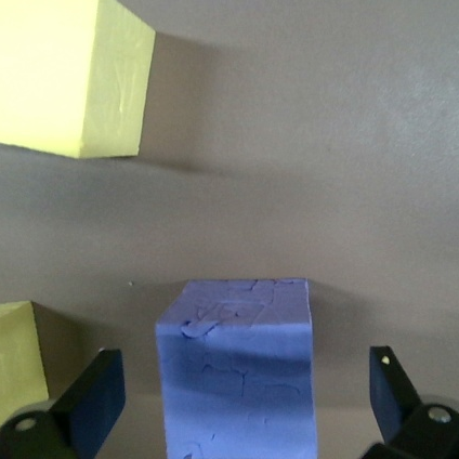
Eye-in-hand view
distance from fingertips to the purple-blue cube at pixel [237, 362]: 6 mm
